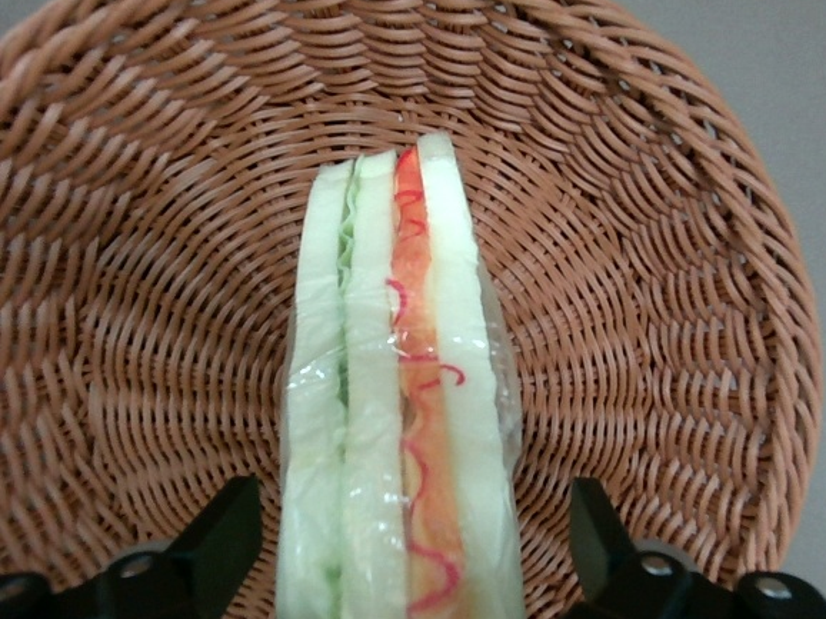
Determine the axial distance between the fingertips and the basket seen at x=643, y=248.
Answer: About 51 mm along the axis.
sideways move needed to align with the basket seen at x=643, y=248?
Answer: Estimate: 79 mm to the right.
In the wrist camera image, what side-to-side and up-down translation aligns the tool tip with the sandwich seen at x=400, y=390?
Answer: Slide 2 mm to the left and 41 mm up.
Please tell me if, in the camera image, the end effector must shift up or down to be aimed at the basket seen at x=643, y=248.
Answer: It's up.
